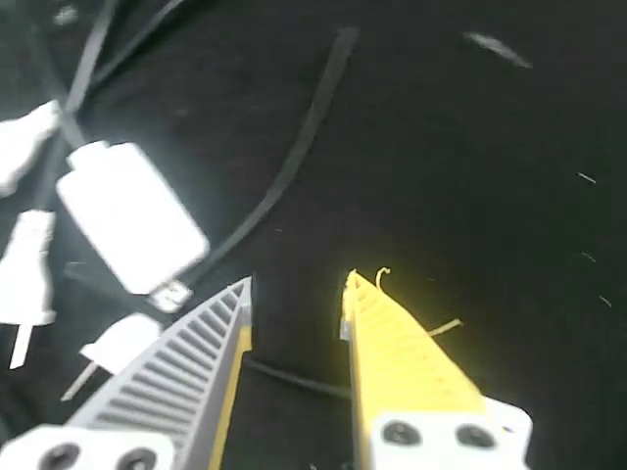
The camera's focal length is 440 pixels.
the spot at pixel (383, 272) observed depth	18.9 centimeters
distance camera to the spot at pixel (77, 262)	16.4 centimeters
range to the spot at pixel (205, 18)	19.1 centimeters
